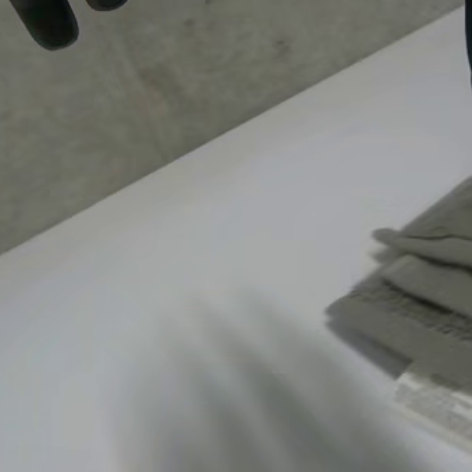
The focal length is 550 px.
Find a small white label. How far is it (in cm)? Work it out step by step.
Position in the image: (433, 401)
Endpoints: (433, 432), (456, 383)
Size in the image = √((456 − 433)² + (432 − 383)²) = 54 px
Actual size ≈ 3.1 cm
Distance from the camera = focal length × actual size / size in the image = 550 × 3.1 / 54 = 31.6 cm
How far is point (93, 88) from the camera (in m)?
0.668
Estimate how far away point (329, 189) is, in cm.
55.6
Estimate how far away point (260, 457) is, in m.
0.323
